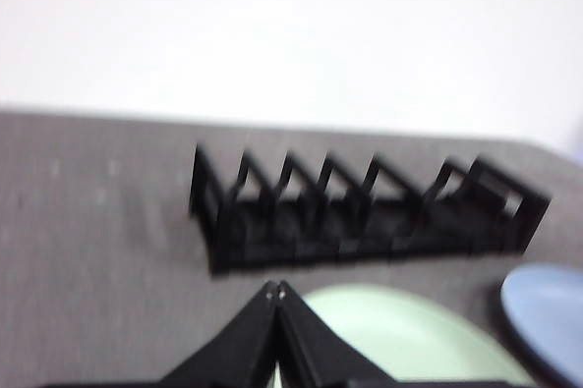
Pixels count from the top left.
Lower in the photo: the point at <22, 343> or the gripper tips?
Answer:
the point at <22, 343>
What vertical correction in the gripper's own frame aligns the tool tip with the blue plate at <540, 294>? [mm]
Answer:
182 mm down
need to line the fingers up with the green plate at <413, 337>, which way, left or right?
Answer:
right
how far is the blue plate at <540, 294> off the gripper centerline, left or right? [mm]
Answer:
280 mm right
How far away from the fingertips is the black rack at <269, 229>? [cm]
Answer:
29.4 cm
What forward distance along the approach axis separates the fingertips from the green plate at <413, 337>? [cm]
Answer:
20.2 cm
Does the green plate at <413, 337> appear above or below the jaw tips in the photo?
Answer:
below
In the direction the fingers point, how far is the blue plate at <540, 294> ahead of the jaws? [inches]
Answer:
11.7 in
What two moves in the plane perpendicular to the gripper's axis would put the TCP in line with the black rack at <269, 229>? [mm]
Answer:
6 mm left, 99 mm down
